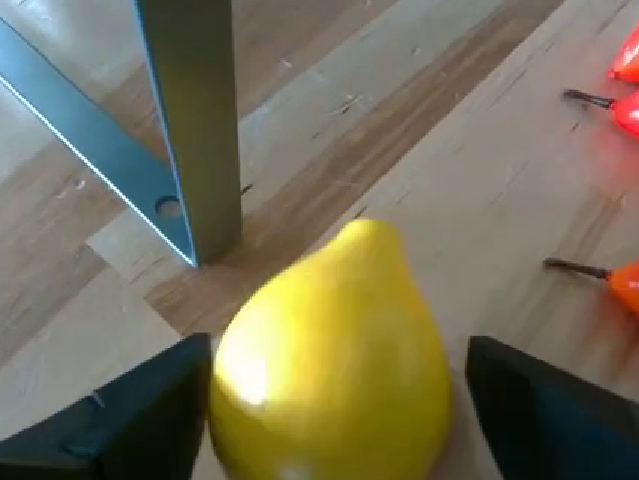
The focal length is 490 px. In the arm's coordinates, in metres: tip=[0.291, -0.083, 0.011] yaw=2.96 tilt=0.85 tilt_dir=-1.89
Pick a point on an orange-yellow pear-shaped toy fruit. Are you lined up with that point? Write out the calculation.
Orange-yellow pear-shaped toy fruit: pixel (330, 389)
Where the gripper would land if lowered straight down: (337, 359)
Error right in the picture: about -0.008 m
Error up in the picture: about -0.014 m
Picture right, in the arm's axes = (cos(yaw), sin(yaw)) = (cos(2.96), sin(2.96)) = (-0.984, 0.181)
Picture up, in the arm's axes = (-sin(yaw), cos(yaw)) = (-0.181, -0.984)
Move = error right * picture right + error up * picture up = -0.008 * (-0.984, 0.181) + (-0.014) * (-0.181, -0.984) = (0.010, 0.012) m
Goal = tip + move = (0.291, -0.083) + (0.010, 0.012) = (0.301, -0.071) m
Length of the move = sqrt(0.010^2 + 0.012^2) = 0.016 m
Lined up (within 0.02 m)? 0.016 < 0.02, so yes
